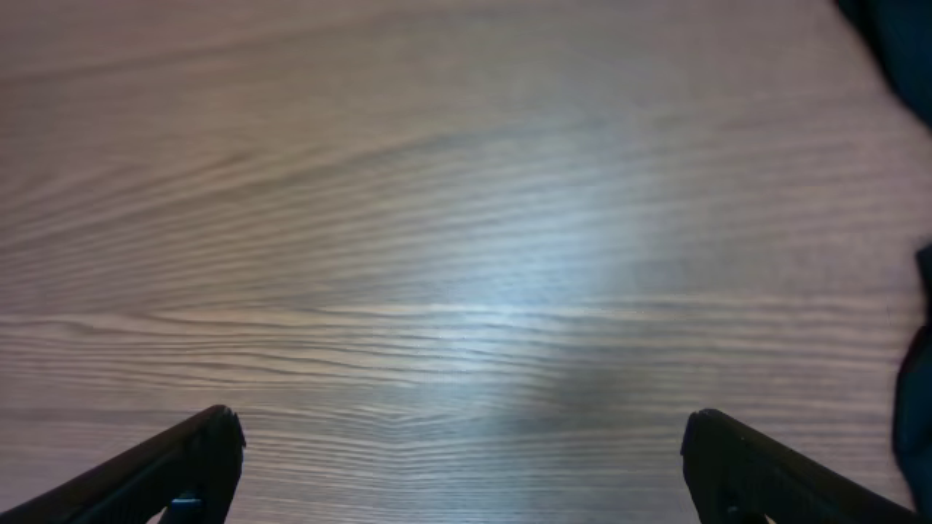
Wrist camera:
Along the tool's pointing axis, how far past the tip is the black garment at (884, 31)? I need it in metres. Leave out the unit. 0.237
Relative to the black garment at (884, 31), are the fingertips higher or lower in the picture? lower
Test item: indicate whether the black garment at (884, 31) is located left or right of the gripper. right
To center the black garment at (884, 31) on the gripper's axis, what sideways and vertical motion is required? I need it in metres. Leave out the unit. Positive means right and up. [0.247, 0.079]
